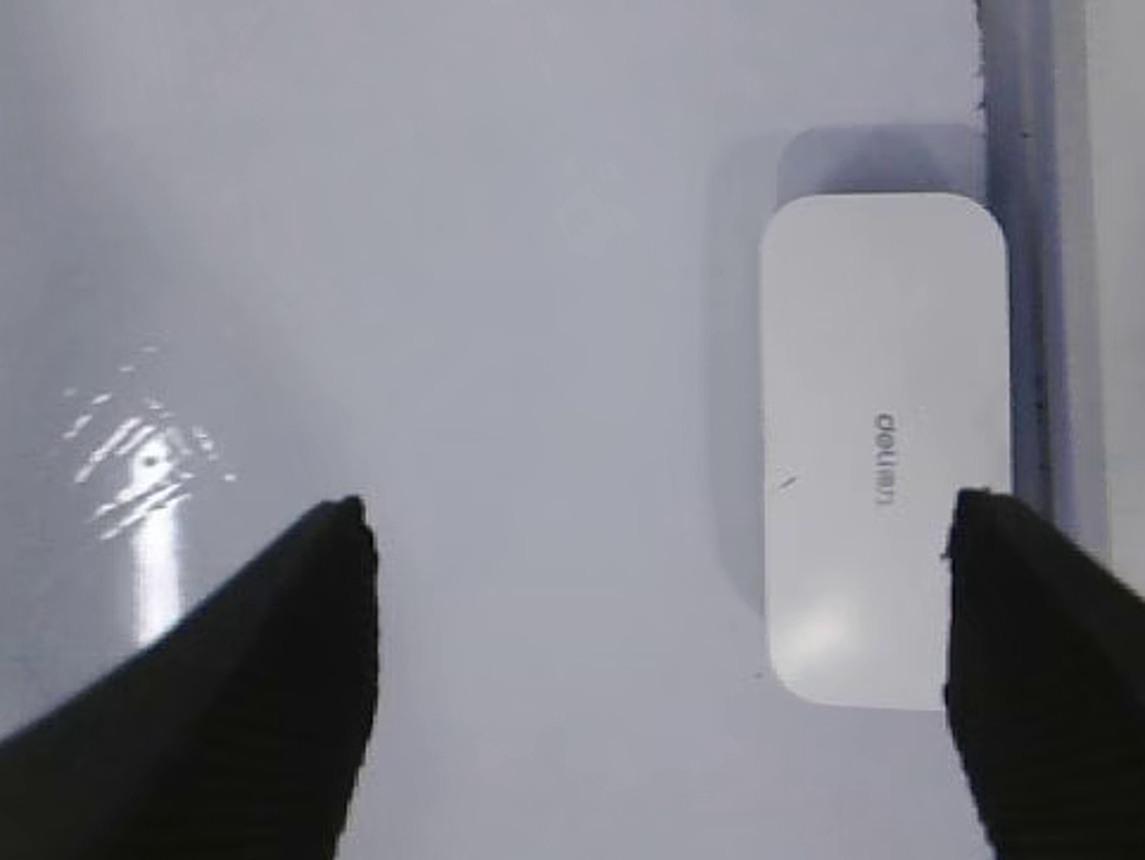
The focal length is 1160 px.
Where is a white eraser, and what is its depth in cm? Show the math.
Pixel: (887, 333)
Opposite edges: (883, 195), (891, 705)
Size in the image = √((891 − 883)² + (705 − 195)²) = 510 px
Real size ≈ 13.1 cm
Distance from the camera = focal length × real size ÷ size in the image = 1160 × 13.1 ÷ 510 = 29.8 cm
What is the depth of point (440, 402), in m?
0.34
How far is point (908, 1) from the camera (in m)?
0.32
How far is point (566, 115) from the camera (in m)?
0.33
